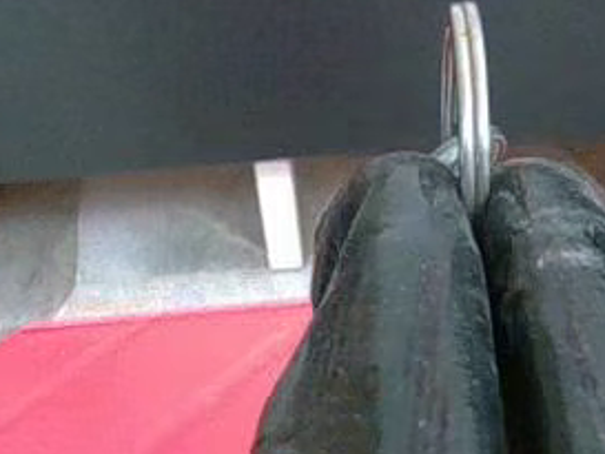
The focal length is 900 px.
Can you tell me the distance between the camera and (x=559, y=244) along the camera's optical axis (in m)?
0.069

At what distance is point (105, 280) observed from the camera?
1.053m

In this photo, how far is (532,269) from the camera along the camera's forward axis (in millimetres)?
68

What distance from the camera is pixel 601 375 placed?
0.057 meters

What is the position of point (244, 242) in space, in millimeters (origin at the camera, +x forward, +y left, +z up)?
(1079, 65, -17)

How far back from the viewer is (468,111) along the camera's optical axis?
93mm

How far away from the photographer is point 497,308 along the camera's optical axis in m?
0.069

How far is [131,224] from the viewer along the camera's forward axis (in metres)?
1.126

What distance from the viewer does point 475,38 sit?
0.101 meters
